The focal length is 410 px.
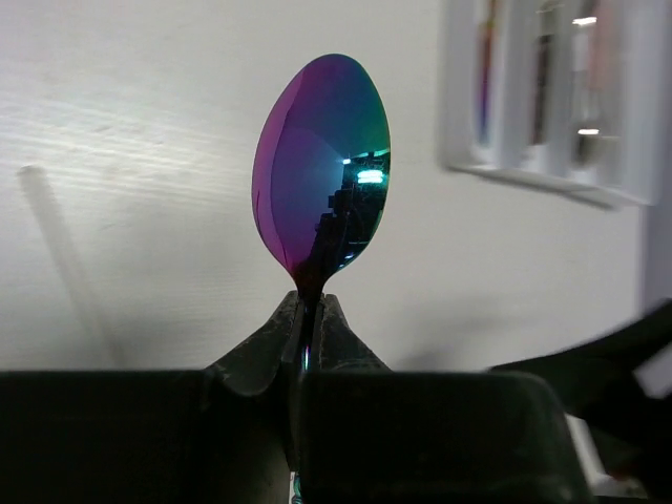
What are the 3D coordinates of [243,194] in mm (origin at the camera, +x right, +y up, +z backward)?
(-55, 40, -267)

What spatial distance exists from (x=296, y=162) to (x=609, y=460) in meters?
0.270

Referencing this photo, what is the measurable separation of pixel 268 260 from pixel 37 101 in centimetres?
15.3

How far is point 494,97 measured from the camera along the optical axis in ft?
1.244

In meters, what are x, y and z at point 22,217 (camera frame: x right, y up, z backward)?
(-0.156, 0.019, -0.208)

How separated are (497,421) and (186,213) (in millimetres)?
242

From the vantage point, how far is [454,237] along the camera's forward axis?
36.9 centimetres

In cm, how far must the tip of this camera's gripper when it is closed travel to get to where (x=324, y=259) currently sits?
2.9

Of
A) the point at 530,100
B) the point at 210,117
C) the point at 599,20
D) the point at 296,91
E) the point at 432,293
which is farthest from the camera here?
the point at 599,20

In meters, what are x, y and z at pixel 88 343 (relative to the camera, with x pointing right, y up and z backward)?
(-0.133, -0.049, -0.227)

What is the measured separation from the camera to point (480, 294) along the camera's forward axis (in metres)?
0.391

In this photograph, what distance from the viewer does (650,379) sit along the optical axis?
241 mm

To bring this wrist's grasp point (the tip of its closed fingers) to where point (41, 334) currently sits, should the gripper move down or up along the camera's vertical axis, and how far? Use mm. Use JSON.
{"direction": "down", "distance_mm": 25}

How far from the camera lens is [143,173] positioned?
0.774ft

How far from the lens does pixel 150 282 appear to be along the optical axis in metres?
0.242

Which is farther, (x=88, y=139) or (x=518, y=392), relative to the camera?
(x=88, y=139)

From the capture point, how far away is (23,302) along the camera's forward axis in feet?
0.691

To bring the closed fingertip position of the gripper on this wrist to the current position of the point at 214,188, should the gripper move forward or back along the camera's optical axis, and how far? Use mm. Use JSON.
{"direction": "forward", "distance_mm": 108}

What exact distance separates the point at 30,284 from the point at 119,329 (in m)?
0.050

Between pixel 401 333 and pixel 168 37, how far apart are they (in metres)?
0.268

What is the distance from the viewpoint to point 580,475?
0.029m

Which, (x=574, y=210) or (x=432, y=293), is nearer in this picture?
(x=432, y=293)

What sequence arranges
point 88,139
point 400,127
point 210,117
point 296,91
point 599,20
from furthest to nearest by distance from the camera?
point 599,20
point 400,127
point 210,117
point 88,139
point 296,91

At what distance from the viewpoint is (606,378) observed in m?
0.249

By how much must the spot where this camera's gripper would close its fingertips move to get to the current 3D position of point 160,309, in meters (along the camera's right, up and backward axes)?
(-0.095, -0.015, -0.096)

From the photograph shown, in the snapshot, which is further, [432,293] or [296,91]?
[432,293]
